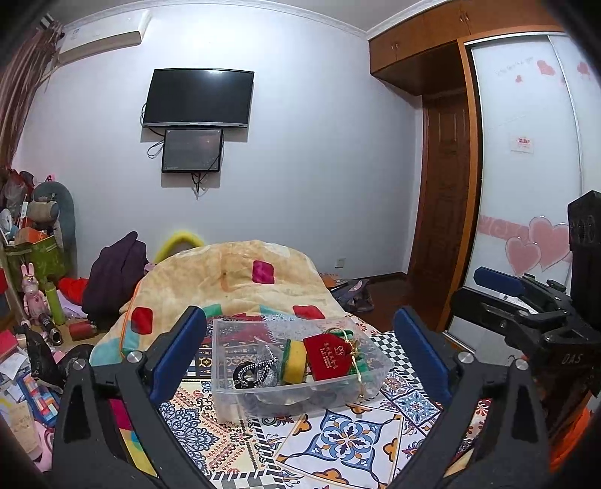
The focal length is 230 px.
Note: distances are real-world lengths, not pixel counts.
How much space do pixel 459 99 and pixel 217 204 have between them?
2355 millimetres

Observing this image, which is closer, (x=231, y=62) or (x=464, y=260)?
(x=464, y=260)

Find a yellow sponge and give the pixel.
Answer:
(296, 356)

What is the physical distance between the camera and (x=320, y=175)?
1.77m

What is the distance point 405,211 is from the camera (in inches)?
88.80

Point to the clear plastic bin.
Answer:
(297, 391)

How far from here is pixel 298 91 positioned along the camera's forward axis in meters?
1.51

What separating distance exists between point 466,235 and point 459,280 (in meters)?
0.28

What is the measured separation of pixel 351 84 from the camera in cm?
166.1

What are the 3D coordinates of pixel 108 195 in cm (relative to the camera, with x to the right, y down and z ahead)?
(-133.5, -33.2, 116.5)

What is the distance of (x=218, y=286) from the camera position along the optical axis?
2.451ft

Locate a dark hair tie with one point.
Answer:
(250, 371)

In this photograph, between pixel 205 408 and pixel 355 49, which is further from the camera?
pixel 355 49

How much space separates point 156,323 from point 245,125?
1318 millimetres

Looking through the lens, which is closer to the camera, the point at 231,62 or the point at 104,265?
the point at 104,265

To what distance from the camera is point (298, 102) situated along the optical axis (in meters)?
1.54

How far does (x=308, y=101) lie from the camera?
1.57m

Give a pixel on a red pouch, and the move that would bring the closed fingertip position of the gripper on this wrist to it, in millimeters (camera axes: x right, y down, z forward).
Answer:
[328, 356], offset (39, 126, 166)

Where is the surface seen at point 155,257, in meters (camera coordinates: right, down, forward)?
(-1.041, 0.102, 1.419)

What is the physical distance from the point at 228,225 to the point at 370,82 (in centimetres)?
181.5

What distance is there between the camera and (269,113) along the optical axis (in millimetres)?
1488
